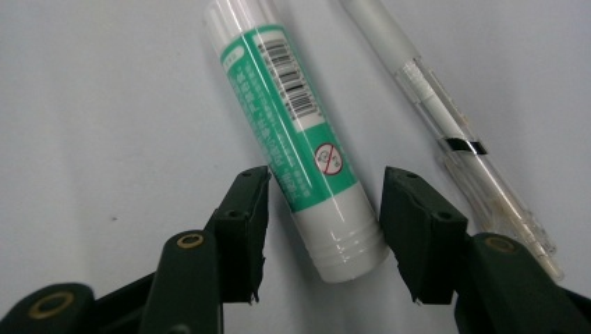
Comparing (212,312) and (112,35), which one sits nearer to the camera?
(212,312)

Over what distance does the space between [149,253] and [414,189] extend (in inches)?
3.74

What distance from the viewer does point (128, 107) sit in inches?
4.38

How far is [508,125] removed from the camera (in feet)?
0.363

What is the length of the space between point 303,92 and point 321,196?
3.3 cm

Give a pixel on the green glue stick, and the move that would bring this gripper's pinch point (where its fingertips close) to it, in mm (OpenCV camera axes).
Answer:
[296, 131], offset (-8, -19, -21)

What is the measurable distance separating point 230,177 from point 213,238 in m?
0.048

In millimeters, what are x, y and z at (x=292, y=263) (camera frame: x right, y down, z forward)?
(-1, 35, 111)

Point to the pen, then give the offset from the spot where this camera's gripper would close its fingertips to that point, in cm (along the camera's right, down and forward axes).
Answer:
(446, 131), offset (4.4, -2.1, -0.7)

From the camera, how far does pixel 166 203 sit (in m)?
0.111

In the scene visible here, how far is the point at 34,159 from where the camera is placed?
112 millimetres

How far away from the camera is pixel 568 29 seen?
0.361 ft

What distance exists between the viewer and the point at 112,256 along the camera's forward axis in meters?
0.112

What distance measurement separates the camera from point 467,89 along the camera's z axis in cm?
11.0

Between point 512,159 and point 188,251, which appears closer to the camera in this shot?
point 188,251

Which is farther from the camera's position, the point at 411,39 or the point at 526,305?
the point at 411,39

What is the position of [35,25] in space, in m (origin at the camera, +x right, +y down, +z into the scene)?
(-0.095, -0.053, 0.111)

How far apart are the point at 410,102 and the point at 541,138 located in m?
0.050

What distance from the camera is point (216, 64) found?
0.111m
